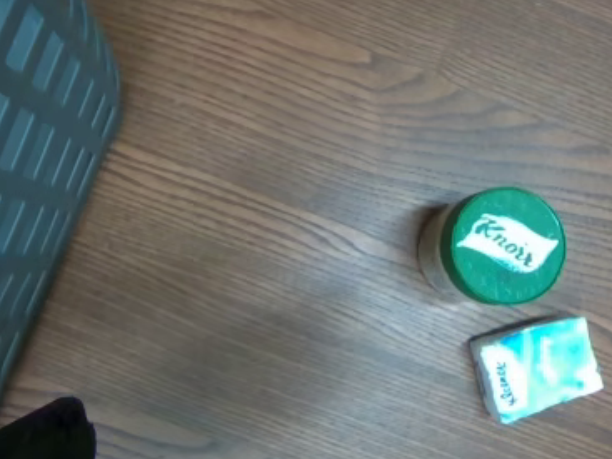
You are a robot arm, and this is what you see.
the surface at x=544, y=124 vs the surface at x=541, y=246 depth delta = 9.4 centimeters
the surface at x=225, y=239 camera depth = 37.2 centimeters
the surface at x=187, y=82 depth value = 38.1 centimeters
the surface at x=426, y=52 range from camera = 38.4 centimeters
real distance the surface at x=541, y=246 to the surface at x=225, y=239 = 20.1 centimeters
the surface at x=326, y=196 depth (from camera) = 37.4 centimeters
